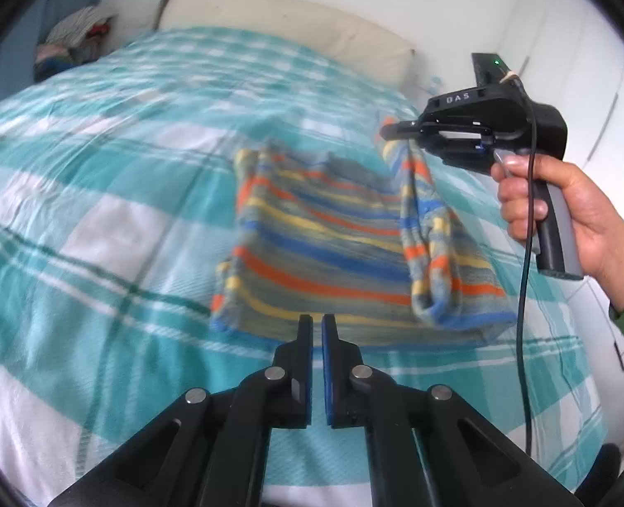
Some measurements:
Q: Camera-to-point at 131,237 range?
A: 154 mm
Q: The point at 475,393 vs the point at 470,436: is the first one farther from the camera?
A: yes
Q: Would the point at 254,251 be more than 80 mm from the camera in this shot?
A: yes
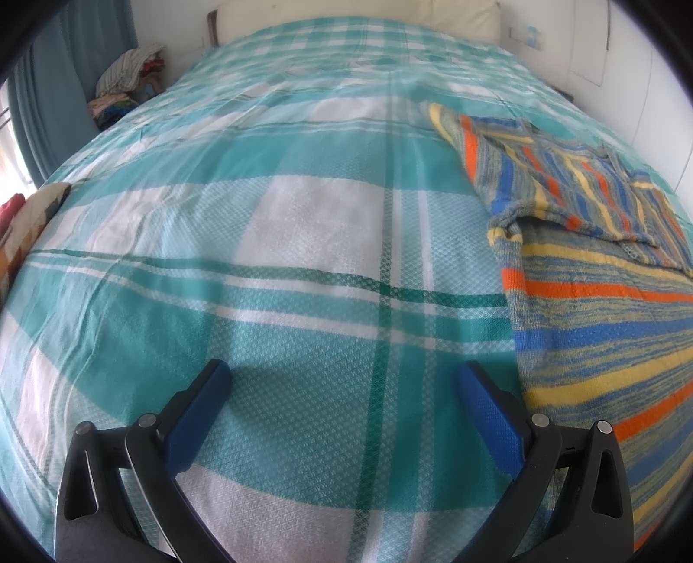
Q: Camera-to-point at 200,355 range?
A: 94 mm
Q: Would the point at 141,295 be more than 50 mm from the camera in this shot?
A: yes
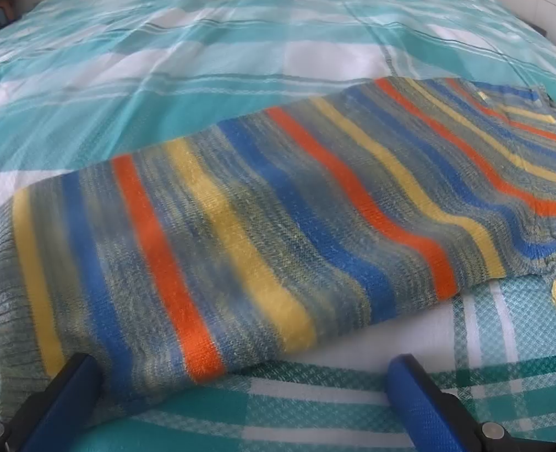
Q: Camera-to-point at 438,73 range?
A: 229 mm
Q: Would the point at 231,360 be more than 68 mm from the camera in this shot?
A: yes
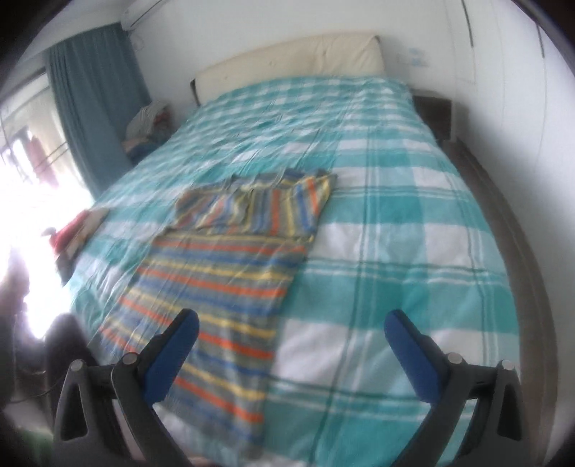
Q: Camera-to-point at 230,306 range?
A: 289 mm
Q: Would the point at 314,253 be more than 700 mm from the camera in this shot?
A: no
